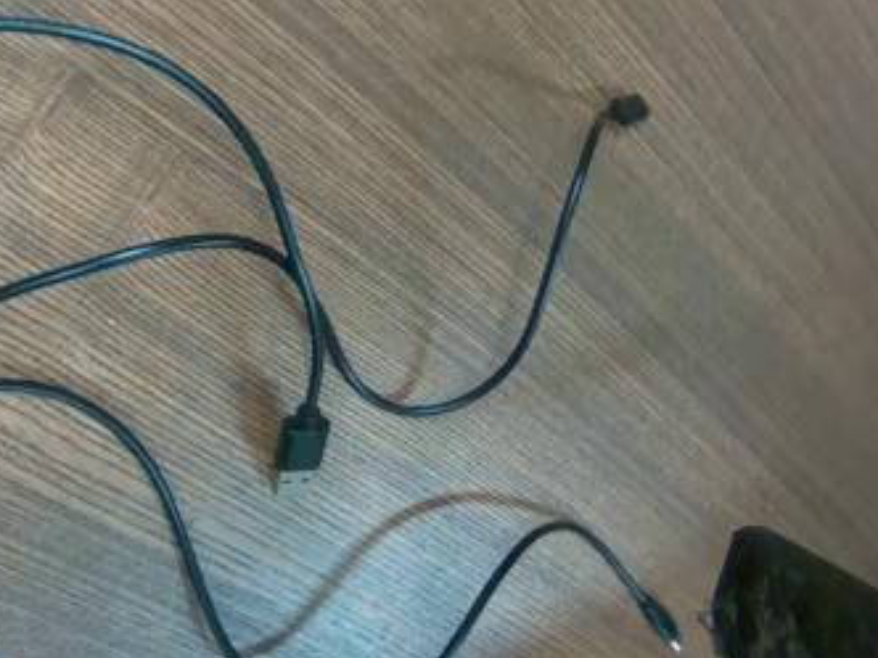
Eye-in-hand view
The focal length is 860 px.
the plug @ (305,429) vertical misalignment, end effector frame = Down by 89 mm.
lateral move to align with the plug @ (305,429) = Left by 4 mm.
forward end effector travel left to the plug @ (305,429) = 142 mm.
